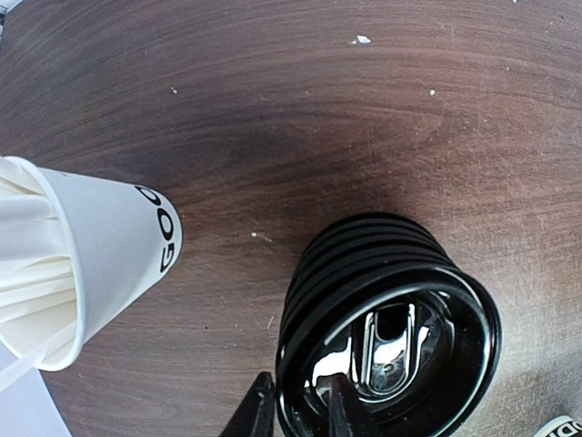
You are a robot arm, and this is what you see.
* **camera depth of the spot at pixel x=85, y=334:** 8.7 cm
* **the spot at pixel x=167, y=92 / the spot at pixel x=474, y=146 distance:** 20.5 cm
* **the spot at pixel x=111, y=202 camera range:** 11.7 cm
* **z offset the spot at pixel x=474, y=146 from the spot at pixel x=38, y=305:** 6.3 cm
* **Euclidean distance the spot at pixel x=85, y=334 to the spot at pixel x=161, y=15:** 21.3 cm
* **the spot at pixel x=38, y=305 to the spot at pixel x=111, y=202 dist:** 6.5 cm
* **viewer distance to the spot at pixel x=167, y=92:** 18.0 cm
